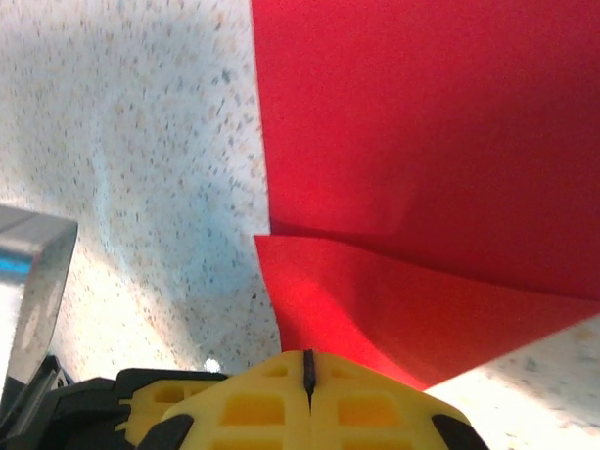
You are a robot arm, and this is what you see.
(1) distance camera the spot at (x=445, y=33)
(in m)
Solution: 0.084
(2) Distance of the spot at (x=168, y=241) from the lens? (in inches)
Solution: 7.1
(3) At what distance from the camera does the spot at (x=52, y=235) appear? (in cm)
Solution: 9.6
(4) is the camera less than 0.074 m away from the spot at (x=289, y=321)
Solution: No
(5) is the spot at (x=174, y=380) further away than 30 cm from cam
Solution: No
